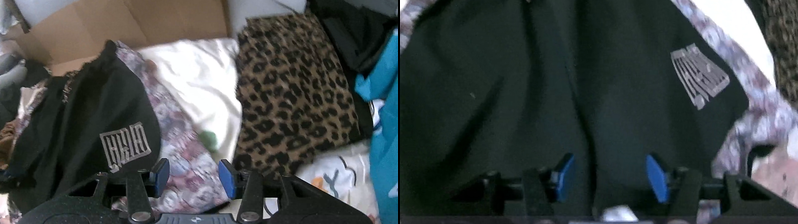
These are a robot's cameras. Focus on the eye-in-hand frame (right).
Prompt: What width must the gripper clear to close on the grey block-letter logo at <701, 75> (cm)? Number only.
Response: 8.9

